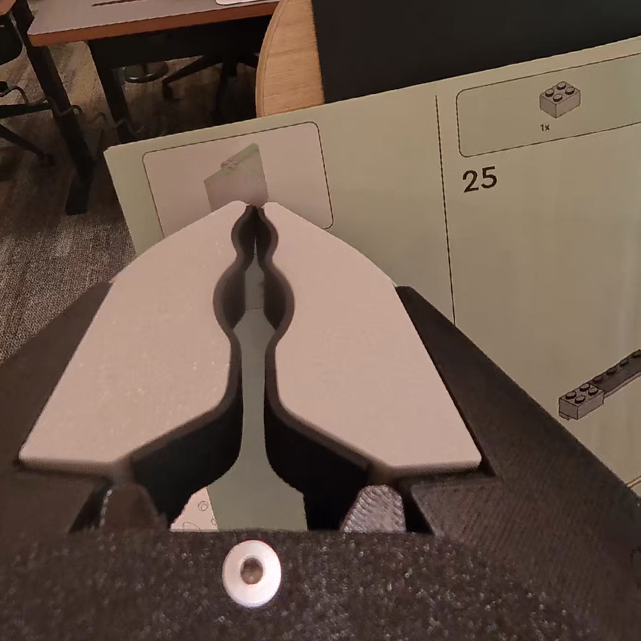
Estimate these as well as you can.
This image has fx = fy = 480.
How far into the scene is the surface at column 293, row 295, counting from the camera in centimeters? Tell me briefly.
9.3 centimeters, roughly.
Judge whether the surface at column 90, row 104 lies more than 100 centimeters away from the camera. Yes or no?
Yes
Checking: how far is the surface at column 433, row 11 from my camera right now in centimeters? Tell me briefly.
About 12.2 centimeters.
Tell me how far into the scene the surface at column 12, row 325 sits, measured from the camera. I need it in centimeters. Answer in a sentence.
It's 134.2 centimeters away.
The surface at column 625, row 273 is how far from the surface at column 293, row 295 in centimeters? Answer in a sentence.
My estimate is 12.3 centimeters.
How far away from the viewer does the surface at column 625, row 273 sit in centimeters? Tell me briefly.
16.4 centimeters, roughly.
